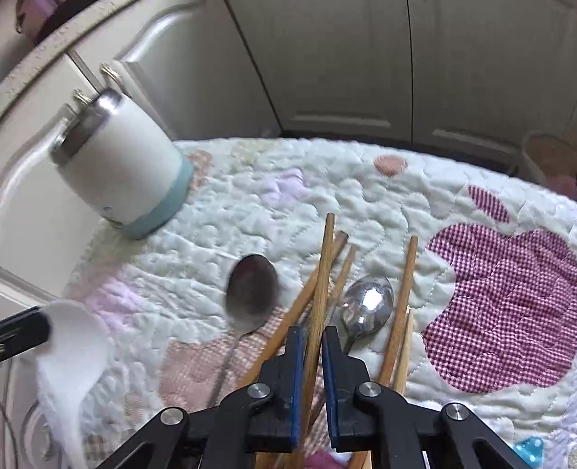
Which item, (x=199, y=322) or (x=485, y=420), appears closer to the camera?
(x=485, y=420)

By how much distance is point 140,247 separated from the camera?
0.249 metres

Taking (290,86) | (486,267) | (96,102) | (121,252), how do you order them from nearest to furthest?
(486,267)
(96,102)
(121,252)
(290,86)

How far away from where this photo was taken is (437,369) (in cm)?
12.7

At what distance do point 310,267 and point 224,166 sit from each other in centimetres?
14.1

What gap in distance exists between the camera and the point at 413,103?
66.9 cm

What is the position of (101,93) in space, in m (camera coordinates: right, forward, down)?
(-0.152, 0.169, -0.118)

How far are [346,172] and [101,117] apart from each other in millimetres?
199

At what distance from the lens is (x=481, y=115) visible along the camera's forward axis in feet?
1.899

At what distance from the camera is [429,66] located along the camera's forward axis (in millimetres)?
545

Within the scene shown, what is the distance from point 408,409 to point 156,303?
0.203 meters

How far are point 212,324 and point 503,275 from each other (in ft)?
0.650

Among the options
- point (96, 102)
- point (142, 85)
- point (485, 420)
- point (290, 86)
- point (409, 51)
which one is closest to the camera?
point (485, 420)

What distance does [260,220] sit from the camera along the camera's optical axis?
0.212 metres

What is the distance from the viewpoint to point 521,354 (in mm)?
111

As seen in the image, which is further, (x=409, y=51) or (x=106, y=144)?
(x=409, y=51)

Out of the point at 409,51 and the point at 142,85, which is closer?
the point at 142,85

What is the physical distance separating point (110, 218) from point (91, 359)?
0.148 m

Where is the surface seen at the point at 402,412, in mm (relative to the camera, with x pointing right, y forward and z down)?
(31, 62, 49)

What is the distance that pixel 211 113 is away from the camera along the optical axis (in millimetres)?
669

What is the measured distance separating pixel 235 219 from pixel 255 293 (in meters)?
0.070

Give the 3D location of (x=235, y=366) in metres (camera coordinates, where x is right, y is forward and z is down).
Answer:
(-0.035, 0.163, 0.083)

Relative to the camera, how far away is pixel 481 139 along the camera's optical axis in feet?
2.106
